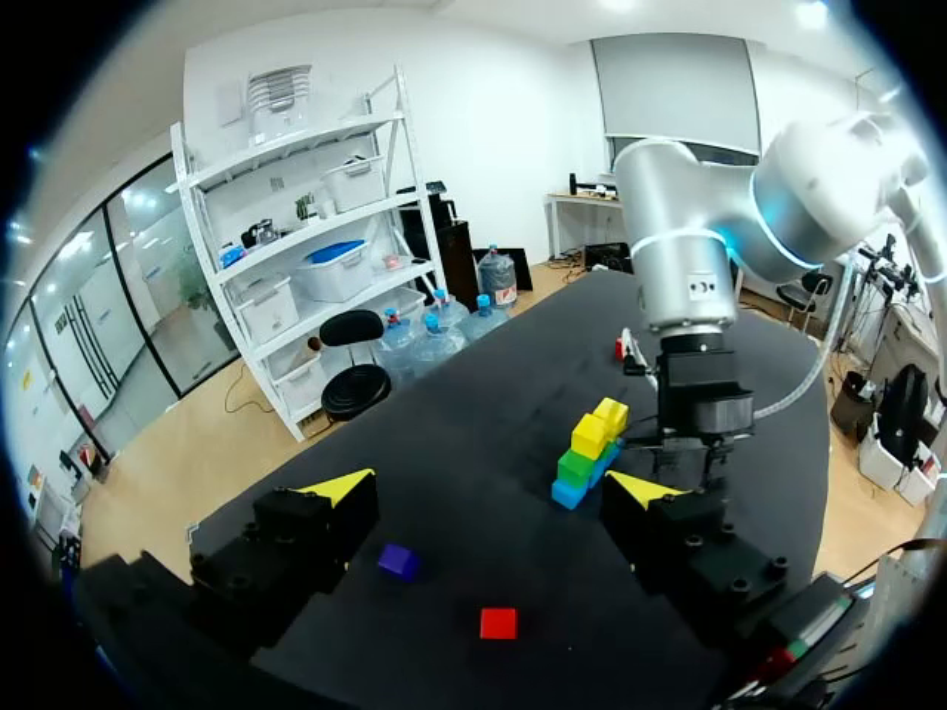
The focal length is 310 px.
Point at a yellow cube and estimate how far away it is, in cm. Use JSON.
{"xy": [589, 437], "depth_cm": 28.4}
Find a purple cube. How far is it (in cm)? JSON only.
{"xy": [400, 561], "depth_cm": 25.5}
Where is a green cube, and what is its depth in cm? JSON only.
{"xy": [577, 466], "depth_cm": 29.1}
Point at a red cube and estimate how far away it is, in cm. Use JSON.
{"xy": [497, 621], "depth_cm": 19.9}
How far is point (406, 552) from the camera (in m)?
0.26
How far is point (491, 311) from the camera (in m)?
1.47
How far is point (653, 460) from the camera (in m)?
0.34
